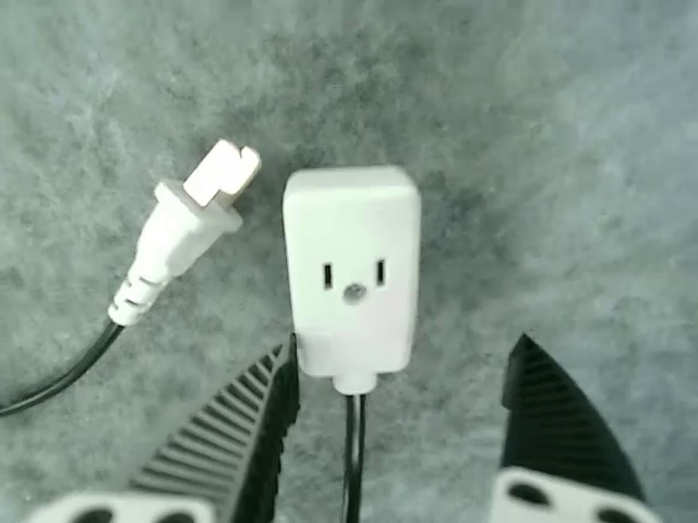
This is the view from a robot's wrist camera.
Query: Can I get the width of the white outlet socket?
Result: ~28 mm
Query: Longest side of the white outlet socket — how long?
Result: ~53 mm
Query: In this picture, how far from the camera is the white two-prong plug?
Result: ~115 mm
Query: depth from camera for the white outlet socket
Result: ~105 mm
